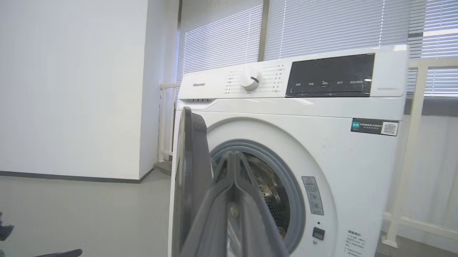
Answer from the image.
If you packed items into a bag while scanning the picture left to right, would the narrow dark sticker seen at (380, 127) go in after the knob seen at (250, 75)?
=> Yes
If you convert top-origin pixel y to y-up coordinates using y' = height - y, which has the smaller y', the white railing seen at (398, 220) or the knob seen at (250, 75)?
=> The white railing
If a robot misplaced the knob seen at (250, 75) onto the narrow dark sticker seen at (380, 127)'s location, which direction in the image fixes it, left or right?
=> Left
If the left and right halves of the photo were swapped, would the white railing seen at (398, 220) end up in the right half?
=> No
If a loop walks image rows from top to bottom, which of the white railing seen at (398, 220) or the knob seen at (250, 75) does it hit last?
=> The white railing
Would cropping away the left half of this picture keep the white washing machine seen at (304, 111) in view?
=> Yes
